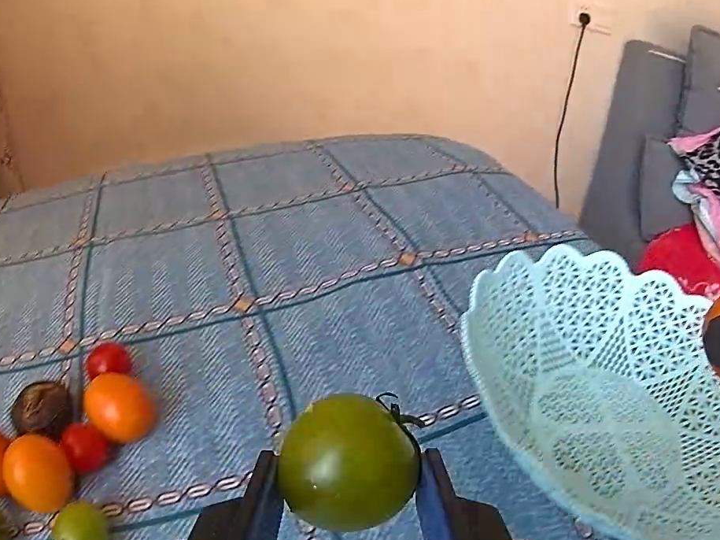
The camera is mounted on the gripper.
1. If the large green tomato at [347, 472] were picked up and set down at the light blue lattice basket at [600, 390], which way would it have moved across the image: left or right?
right
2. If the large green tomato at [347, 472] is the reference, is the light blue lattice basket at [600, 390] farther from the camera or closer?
farther
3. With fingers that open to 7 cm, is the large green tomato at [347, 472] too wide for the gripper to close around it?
no
